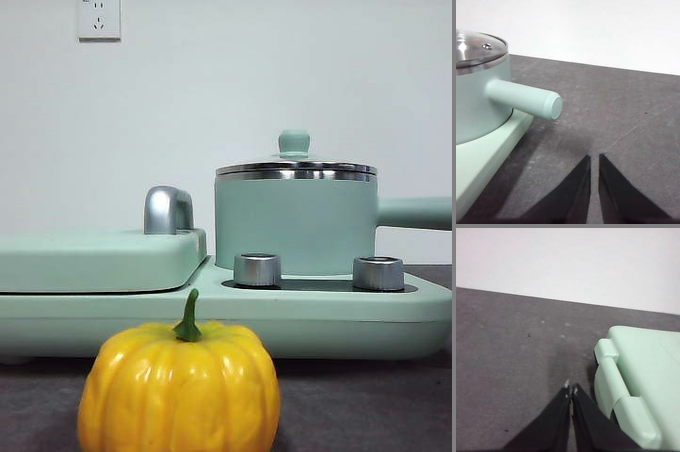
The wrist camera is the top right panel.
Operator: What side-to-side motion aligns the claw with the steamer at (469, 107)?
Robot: Seen from the wrist camera, the steamer at (469, 107) is offset from the fingertips by 135mm to the left.
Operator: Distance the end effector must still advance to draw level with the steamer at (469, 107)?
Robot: The remaining forward travel before the fingers are even with the steamer at (469, 107) is 110mm.
